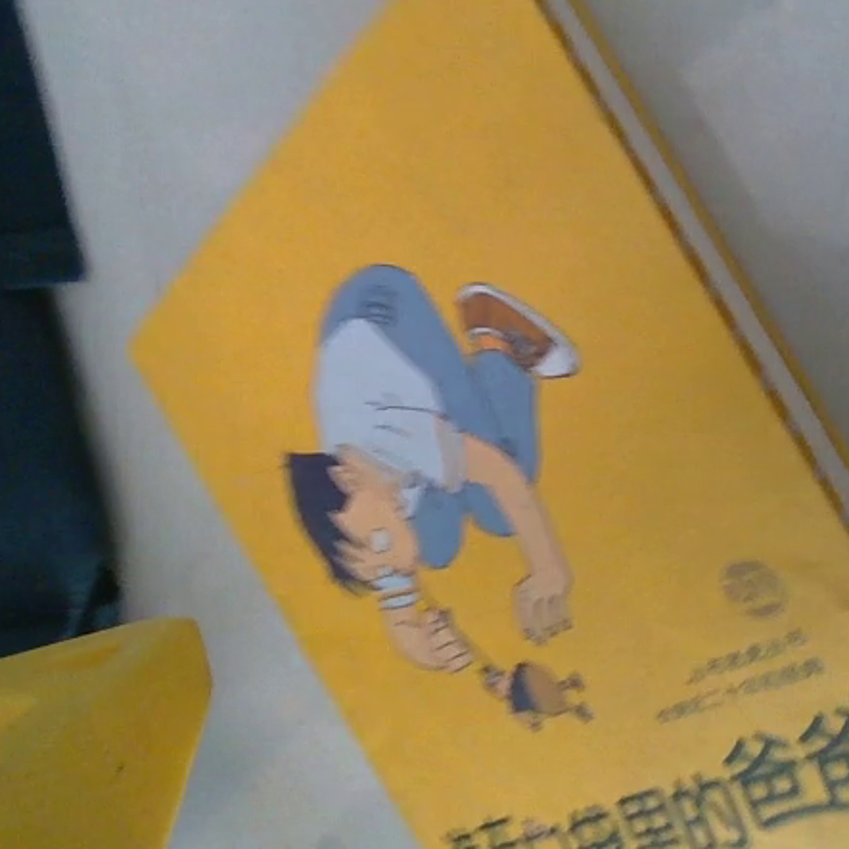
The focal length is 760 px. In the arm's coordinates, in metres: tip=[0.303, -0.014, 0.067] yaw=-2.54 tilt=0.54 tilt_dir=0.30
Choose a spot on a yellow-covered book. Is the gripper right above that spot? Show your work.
Yellow-covered book: at (457, 384)
Going straight down, the gripper lands at: (635, 538)
Gap right in the picture ≈ -0.035 m
Gap up in the picture ≈ 0.022 m
Picture right, in the arm's axes = (cos(yaw), sin(yaw)) = (cos(-2.54), sin(-2.54)) = (-0.824, -0.566)
Picture up, in the arm's axes = (-sin(yaw), cos(yaw)) = (0.566, -0.824)
Move = gap right × picture right + gap up × picture up = -0.035 × (-0.824, -0.566) + 0.022 × (0.566, -0.824) = (0.041, 0.002) m
Goal = tip + move = (0.303, -0.014) + (0.041, 0.002) = (0.344, -0.012) m
Length of the move = √(0.041² + 0.002²) = 0.041 m
Lined up (within 0.02 m)? 0.041 ≥ 0.02, so no
